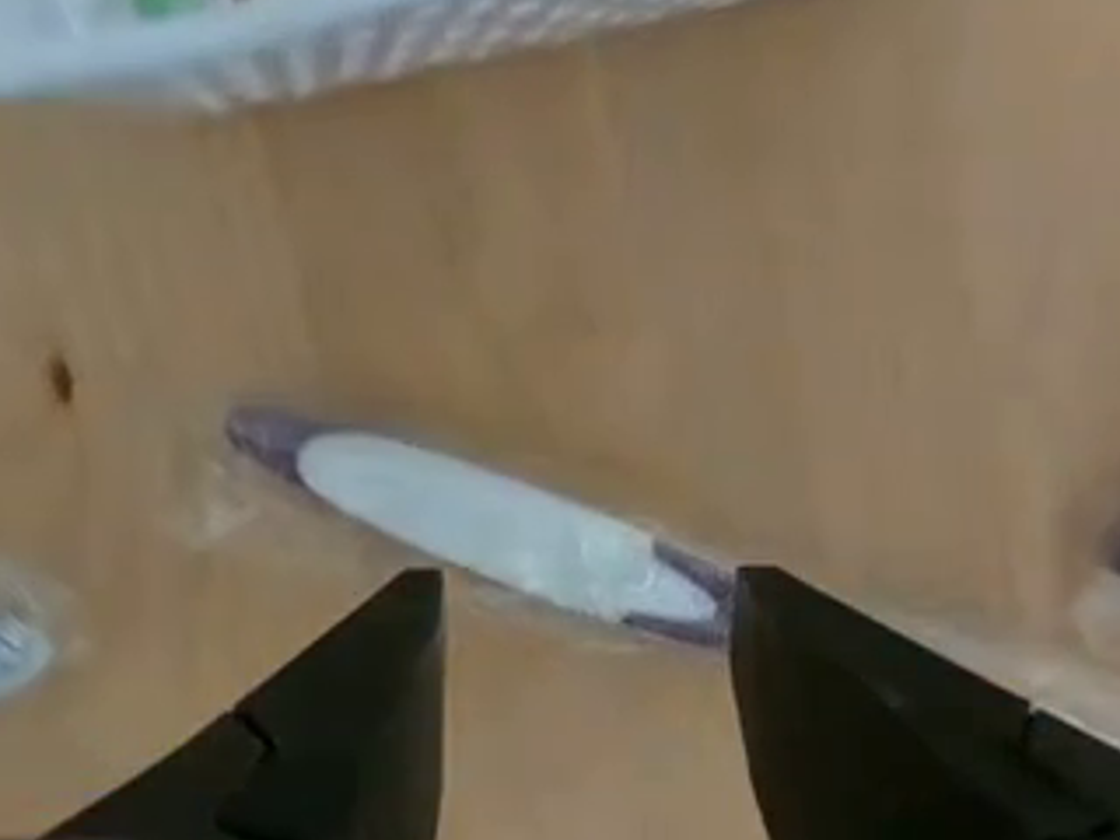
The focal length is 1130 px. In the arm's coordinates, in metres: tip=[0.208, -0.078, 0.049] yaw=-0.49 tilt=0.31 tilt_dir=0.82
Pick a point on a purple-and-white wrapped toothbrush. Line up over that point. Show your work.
Purple-and-white wrapped toothbrush: pixel (477, 526)
Where the gripper would land: (522, 535)
Error right in the picture ≈ -0.006 m
Error up in the picture ≈ 0.001 m
Picture right, in the arm's axes = (cos(yaw), sin(yaw)) = (cos(-0.49), sin(-0.49)) = (0.882, -0.471)
Picture up, in the arm's axes = (-sin(yaw), cos(yaw)) = (0.471, 0.882)
Move = error right × picture right + error up × picture up = -0.006 × (0.882, -0.471) + 0.001 × (0.471, 0.882) = (-0.005, 0.004) m
New position = tip + move = (0.208, -0.078) + (-0.005, 0.004) = (0.203, -0.074) m
Length of the move = √((-0.005)² + 0.004²) = 0.006 m
Lined up before the move (within 0.02 m)? 0.006 < 0.02, so yes
